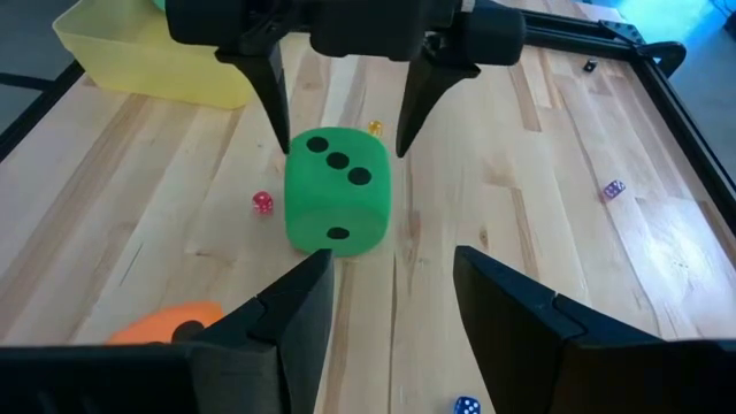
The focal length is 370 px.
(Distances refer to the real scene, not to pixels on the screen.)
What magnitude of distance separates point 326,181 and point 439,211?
0.143m

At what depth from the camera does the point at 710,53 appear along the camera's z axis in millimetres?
2385

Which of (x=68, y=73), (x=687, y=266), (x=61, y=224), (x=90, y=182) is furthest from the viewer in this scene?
(x=68, y=73)

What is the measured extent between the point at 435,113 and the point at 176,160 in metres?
0.288

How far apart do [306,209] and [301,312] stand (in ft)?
0.631

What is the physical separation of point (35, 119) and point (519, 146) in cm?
51.2

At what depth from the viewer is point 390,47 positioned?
153mm

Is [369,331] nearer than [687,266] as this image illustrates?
Yes

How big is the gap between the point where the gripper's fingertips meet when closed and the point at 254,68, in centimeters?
14.8

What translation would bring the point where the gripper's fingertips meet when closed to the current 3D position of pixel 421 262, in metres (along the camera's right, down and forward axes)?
(0.038, 0.031, 0.216)

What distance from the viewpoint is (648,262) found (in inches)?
13.95

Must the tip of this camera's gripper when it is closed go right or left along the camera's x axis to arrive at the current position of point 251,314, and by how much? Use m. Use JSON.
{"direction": "left", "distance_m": 0.031}

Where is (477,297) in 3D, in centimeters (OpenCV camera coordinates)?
(2.7, 2.2, 8.9)

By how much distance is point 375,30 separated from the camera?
0.147 metres

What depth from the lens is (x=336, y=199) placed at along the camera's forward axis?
0.843 ft

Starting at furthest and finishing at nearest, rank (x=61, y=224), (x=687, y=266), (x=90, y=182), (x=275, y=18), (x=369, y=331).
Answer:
(x=687, y=266) → (x=90, y=182) → (x=61, y=224) → (x=369, y=331) → (x=275, y=18)

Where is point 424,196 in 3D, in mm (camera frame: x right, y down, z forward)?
(59, -10, 370)

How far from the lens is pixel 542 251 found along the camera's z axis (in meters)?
0.348

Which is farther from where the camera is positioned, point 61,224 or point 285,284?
point 61,224

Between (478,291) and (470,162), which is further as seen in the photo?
(470,162)

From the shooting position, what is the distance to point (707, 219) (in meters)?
0.398

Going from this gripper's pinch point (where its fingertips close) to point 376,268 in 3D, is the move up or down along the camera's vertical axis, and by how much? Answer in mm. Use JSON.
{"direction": "down", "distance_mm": 34}

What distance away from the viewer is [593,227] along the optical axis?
37.3 cm

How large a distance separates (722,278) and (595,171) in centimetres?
15.1

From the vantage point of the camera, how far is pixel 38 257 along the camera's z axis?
288 millimetres

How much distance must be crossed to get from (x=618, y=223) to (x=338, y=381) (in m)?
0.319

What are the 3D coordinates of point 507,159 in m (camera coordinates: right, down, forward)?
(0.159, -0.052, 0.416)
